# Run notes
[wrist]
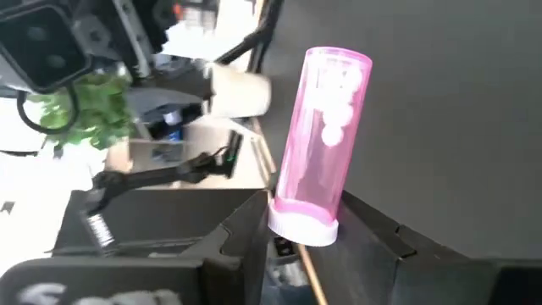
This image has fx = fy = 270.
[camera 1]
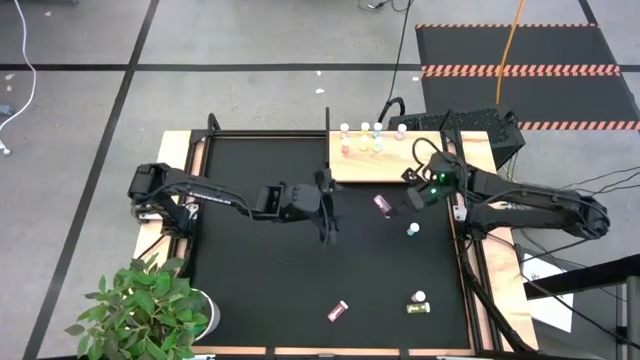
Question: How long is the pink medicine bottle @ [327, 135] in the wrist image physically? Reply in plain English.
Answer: About 2.5 inches, I think.

